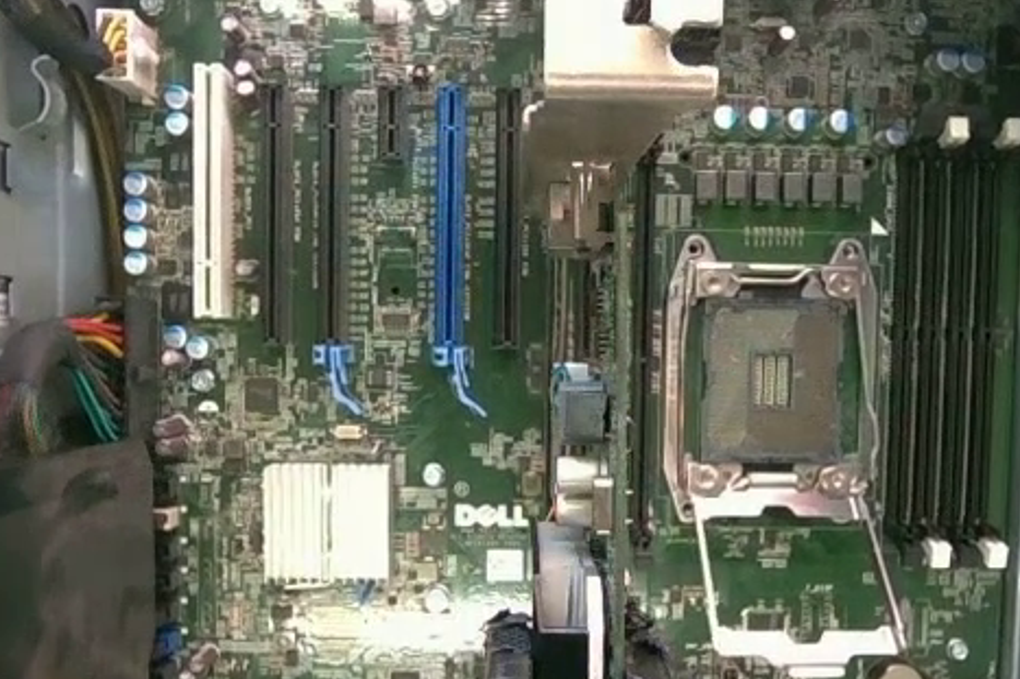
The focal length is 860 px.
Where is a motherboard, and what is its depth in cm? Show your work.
Pixel: (789, 308)
Edges: (164, 334), (1012, 334)
Apparent span = 1012 − 164 = 848 px
Actual span ≈ 30.3 cm
Depth = focal length × actual span ÷ apparent span = 860 × 30.3 ÷ 848 = 30.7 cm
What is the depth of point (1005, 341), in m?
0.312
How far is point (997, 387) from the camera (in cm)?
31.3
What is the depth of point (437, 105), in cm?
29.6
